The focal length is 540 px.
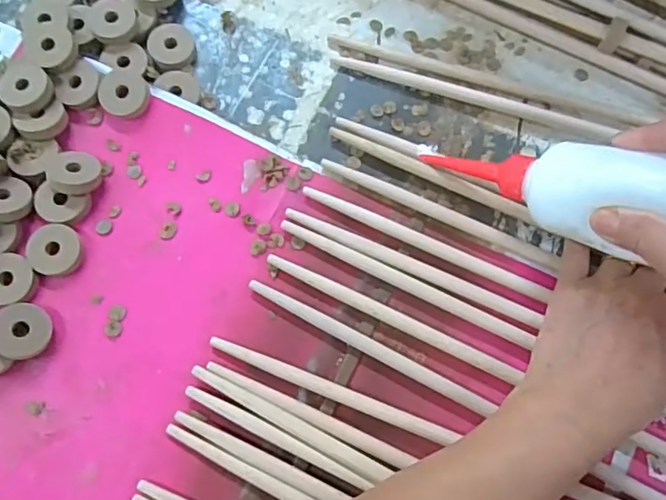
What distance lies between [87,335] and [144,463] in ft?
0.301

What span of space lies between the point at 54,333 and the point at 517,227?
1.081 feet

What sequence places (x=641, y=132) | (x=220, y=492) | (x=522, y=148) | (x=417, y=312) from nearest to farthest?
(x=641, y=132), (x=220, y=492), (x=417, y=312), (x=522, y=148)

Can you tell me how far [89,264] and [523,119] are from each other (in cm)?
33.7

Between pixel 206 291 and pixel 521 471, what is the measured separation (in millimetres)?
224

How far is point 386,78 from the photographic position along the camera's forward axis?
0.427m

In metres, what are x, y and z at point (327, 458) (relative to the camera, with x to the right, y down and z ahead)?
(-0.004, 0.132, 0.343)

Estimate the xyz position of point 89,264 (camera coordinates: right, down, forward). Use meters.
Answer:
(-0.167, 0.010, 0.371)

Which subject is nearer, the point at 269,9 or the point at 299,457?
the point at 299,457

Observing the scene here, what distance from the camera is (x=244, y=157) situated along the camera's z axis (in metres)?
0.400

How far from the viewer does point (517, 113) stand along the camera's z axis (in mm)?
422

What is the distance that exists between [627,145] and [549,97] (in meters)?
0.133

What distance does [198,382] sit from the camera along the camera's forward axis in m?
0.352

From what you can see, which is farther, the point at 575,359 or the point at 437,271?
the point at 437,271

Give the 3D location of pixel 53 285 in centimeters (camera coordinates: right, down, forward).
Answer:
(-18.9, 2.4, 36.7)

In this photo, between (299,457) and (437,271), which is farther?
(437,271)

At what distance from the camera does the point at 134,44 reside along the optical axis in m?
0.413

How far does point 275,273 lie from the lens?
1.245 feet

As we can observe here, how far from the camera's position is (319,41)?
1.423ft

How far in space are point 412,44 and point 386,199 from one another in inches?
5.29

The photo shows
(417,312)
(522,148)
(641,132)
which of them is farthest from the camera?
(522,148)

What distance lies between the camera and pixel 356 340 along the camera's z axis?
0.370 meters

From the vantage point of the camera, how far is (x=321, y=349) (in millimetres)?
368
